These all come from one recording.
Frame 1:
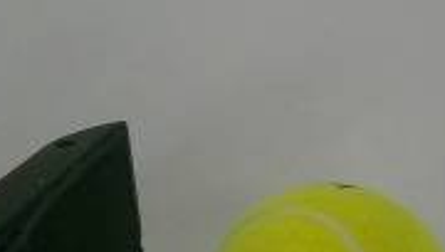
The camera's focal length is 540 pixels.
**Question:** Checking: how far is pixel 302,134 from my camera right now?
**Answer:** About 8 in from the camera.

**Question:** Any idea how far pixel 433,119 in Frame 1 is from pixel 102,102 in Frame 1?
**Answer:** ~5 in

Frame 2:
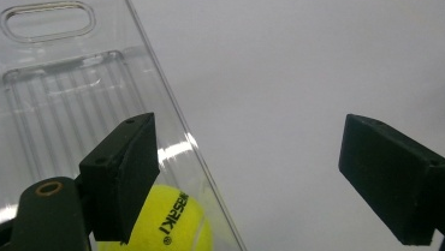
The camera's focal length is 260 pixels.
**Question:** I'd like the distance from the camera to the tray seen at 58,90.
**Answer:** About 8 in from the camera.

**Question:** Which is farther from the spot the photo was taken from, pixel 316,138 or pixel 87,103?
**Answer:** Pixel 316,138 is farther.

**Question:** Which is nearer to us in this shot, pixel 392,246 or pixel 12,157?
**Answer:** Pixel 12,157 sits closer.

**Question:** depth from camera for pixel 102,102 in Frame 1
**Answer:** It's about 8 in away.

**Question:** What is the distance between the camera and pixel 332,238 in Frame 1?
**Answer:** Close to 5 in.

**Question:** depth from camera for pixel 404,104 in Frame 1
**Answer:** It's roughly 8 in from the lens.

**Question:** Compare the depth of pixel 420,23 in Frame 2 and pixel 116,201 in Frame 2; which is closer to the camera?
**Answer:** Pretty sure it's pixel 116,201 in Frame 2.

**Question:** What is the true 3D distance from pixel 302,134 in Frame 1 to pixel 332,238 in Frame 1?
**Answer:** I'd say 3 in.

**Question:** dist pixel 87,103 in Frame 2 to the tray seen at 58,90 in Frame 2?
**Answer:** Roughly 1 in in a straight line.

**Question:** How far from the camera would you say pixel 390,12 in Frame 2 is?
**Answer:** 16 in from the camera.

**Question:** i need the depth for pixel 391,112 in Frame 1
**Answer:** Approximately 8 in.

